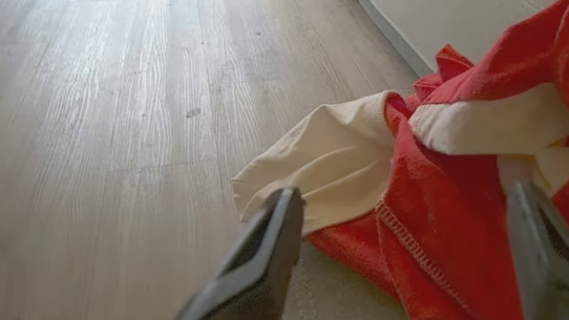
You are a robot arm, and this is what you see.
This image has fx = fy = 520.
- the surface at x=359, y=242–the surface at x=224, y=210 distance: 62 cm
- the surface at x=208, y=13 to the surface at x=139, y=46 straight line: 26 cm
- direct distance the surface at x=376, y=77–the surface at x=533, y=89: 106 cm
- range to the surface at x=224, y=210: 88 cm
